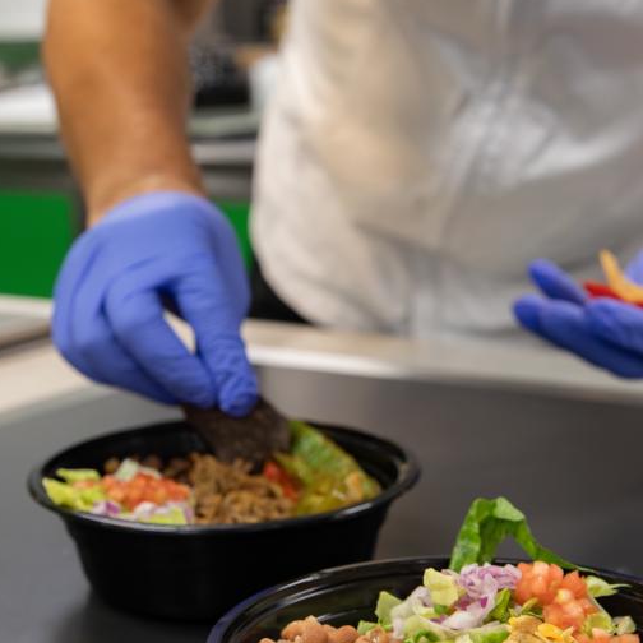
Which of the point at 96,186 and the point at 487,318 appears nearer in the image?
the point at 96,186

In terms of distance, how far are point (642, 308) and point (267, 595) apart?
653mm

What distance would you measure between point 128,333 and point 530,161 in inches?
26.1

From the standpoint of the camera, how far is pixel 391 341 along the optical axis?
69.9 inches

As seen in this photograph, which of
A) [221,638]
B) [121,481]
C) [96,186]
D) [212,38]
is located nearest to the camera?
[221,638]

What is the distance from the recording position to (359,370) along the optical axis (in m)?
1.62

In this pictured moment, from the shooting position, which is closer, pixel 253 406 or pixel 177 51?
pixel 253 406

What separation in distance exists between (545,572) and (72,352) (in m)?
0.61

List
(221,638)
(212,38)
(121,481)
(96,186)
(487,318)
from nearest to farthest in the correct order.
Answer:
(221,638) < (121,481) < (96,186) < (487,318) < (212,38)

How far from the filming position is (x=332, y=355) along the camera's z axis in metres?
1.69

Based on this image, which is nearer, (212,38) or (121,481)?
(121,481)

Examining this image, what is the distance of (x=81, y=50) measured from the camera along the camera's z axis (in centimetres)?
163

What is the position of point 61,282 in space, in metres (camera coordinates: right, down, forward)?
(-0.25, -0.04, 1.29)

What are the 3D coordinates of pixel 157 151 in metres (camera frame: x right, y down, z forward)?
(-0.18, -0.18, 1.49)

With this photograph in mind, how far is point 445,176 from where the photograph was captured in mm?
1697

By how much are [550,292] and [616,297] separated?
0.22 ft

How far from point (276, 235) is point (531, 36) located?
20.5 inches

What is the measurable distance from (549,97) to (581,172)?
10 cm

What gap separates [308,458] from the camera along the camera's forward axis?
3.63 feet

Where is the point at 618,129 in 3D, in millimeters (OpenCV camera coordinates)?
(355, -230, 1648)

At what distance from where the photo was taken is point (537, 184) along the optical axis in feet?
5.48

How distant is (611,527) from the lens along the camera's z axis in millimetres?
1121

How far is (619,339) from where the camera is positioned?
1280mm
